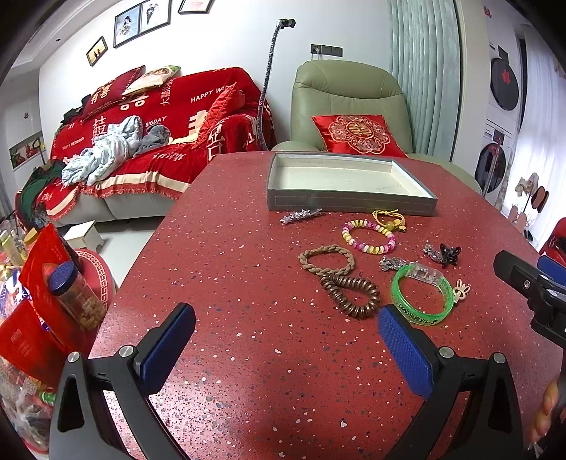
What distance is the empty grey tray at (350, 205) from the camera at? Answer in a sentence.

The camera sees the empty grey tray at (350, 205) at a depth of 31.8 cm.

Range to the red-covered sofa at (168, 162)? Answer in a sentence.

Relative to the camera, the red-covered sofa at (168, 162) sits at a depth of 93.0 cm.

Which one's further back, the red speckled table at (248, 283) or the silver star clip at (301, 215)? Answer in a sentence.

Of the red speckled table at (248, 283) and the silver star clip at (301, 215), the one farther from the camera is the silver star clip.

What distance is point (307, 62) from the camera at? Answer in a sentence.

Measured from the camera, point (307, 62) is 104.5 cm away.

